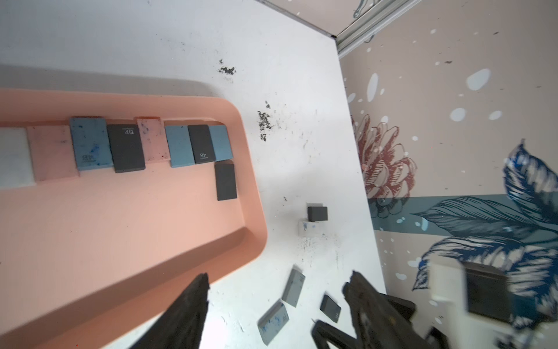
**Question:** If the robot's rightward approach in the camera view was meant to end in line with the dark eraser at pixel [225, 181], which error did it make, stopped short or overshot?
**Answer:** Overshot

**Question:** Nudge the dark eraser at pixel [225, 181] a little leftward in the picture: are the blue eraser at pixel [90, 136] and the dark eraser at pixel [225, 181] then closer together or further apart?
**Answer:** Closer together

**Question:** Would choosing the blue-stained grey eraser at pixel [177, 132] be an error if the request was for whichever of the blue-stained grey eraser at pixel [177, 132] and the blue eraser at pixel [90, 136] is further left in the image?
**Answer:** Yes

